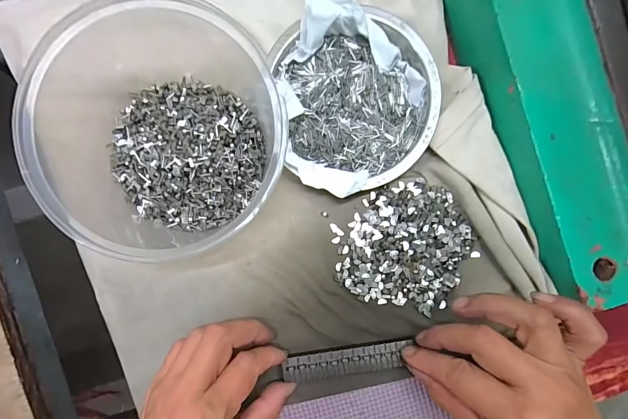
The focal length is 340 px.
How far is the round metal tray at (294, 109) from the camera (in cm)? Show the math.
Edge pixels: (361, 6), (361, 191)
Physical span ≈ 12.9 cm
Apparent span = 191 - 6 = 185 px
Distance from the camera = focal length · physical span / apparent span = 340 · 12.9 / 185 = 23.7 cm
